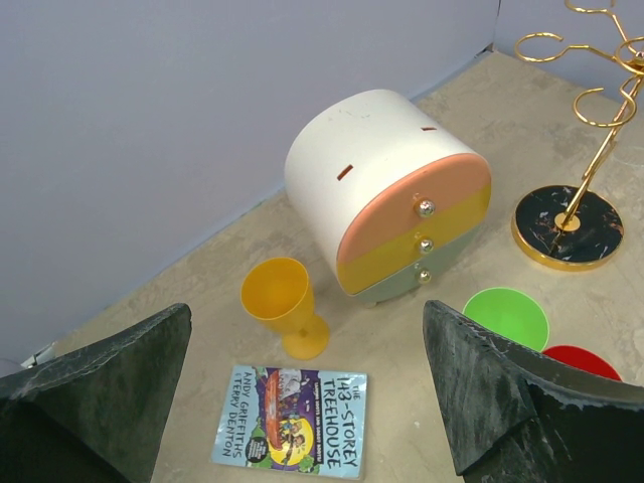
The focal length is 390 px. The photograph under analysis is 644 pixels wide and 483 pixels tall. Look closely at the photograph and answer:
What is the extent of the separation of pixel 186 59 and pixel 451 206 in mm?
416

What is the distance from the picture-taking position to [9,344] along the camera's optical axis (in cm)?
64.3

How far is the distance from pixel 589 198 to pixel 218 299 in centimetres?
63.1

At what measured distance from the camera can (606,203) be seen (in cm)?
61.2

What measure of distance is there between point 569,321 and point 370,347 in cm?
28.1

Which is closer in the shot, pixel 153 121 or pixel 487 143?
pixel 153 121

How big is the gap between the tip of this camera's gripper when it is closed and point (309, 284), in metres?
0.331

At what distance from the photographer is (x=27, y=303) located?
24.39 inches

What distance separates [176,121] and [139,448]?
22.43 inches

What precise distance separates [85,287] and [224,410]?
1.105ft

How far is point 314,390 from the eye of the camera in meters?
0.537

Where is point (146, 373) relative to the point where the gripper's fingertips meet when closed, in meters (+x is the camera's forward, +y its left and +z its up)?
(-0.039, 0.043, -0.012)

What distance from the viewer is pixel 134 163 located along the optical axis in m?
0.589

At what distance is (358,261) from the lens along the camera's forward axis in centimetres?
46.7

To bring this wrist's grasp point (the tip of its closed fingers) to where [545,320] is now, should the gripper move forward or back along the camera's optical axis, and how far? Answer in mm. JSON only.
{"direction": "forward", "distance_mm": 243}

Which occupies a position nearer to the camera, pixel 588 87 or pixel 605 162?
pixel 605 162

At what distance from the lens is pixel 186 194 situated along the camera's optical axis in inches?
26.68

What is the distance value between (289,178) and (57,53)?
1.012 feet

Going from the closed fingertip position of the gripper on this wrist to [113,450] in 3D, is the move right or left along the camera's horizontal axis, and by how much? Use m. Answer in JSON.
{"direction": "left", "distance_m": 0.043}

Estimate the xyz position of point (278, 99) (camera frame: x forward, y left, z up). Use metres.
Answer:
(0.675, 0.085, 0.252)

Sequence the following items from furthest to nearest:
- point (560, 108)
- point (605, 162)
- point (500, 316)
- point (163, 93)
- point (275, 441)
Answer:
point (560, 108) > point (605, 162) > point (163, 93) > point (275, 441) > point (500, 316)

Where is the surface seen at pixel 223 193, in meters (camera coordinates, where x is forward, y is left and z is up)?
(0.725, 0.191, 0.095)

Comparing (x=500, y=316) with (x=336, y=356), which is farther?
(x=336, y=356)

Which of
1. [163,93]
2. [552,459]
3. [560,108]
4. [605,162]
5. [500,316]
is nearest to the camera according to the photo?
[552,459]

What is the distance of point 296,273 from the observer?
49.7 cm

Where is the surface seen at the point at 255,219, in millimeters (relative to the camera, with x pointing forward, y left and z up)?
(756, 139, 48)

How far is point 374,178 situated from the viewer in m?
0.423
